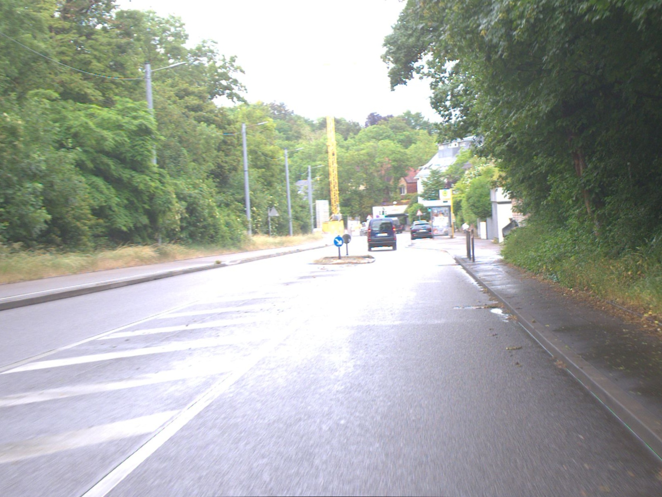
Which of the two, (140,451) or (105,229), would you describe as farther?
(105,229)

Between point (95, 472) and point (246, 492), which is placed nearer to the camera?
point (246, 492)

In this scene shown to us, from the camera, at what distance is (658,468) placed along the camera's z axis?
8.90 metres

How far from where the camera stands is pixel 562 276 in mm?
30447

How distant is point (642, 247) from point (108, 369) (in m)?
13.3

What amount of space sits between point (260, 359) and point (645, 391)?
5.40 m

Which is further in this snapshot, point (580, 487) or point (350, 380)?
point (350, 380)

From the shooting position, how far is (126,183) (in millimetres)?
57455

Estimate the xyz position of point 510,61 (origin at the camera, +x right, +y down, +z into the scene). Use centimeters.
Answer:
(281, -290, 2216)

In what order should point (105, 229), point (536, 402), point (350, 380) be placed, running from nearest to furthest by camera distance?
1. point (536, 402)
2. point (350, 380)
3. point (105, 229)

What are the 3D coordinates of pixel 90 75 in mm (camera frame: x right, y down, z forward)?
(-11887, -8469, 69896)

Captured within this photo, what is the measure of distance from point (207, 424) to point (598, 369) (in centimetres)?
466

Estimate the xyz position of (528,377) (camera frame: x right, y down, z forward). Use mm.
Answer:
(1969, 1280, 14129)

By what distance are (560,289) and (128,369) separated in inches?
558

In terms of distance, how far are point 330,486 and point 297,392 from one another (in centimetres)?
464

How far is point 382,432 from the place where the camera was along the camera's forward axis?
10.4 meters

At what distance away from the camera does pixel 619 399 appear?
1152 cm

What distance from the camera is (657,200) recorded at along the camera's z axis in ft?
84.4

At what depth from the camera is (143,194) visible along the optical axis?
189ft

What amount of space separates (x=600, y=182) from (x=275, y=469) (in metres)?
20.9

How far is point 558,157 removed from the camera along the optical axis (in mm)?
34182

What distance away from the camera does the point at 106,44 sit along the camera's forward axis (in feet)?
236

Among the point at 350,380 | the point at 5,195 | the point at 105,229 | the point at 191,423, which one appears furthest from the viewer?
the point at 105,229
